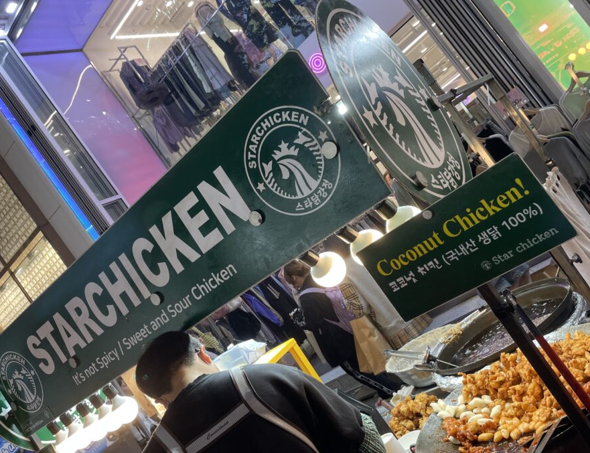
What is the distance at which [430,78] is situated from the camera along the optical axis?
3.86 metres

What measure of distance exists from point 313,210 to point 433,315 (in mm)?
5637

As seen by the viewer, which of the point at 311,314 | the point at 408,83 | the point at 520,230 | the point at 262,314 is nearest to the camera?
the point at 520,230

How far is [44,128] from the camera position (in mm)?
6814

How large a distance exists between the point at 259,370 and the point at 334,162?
977 mm

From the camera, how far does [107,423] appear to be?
140 inches

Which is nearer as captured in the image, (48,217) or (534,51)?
(534,51)

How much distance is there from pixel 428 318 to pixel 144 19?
520 cm

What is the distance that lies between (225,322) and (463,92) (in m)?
5.37

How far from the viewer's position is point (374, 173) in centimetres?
149

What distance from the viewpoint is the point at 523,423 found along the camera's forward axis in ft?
6.70

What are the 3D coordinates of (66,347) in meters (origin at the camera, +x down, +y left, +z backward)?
(0.56, 1.05, -2.62)

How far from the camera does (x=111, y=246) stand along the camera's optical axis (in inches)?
89.3

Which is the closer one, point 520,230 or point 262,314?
point 520,230

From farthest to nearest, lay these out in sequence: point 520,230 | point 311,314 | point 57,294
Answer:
point 311,314 → point 57,294 → point 520,230

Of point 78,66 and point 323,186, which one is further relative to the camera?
point 78,66

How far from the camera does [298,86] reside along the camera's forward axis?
5.11 ft

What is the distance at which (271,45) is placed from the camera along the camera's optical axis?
6131mm

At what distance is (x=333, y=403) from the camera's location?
2.25m

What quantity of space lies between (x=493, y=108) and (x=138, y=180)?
4.45 m

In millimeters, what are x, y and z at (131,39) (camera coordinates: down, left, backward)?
(-2518, 2194, -7667)

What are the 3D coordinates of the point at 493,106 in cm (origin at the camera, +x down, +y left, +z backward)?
(-116, -192, -553)

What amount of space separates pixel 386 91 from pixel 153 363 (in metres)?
1.34
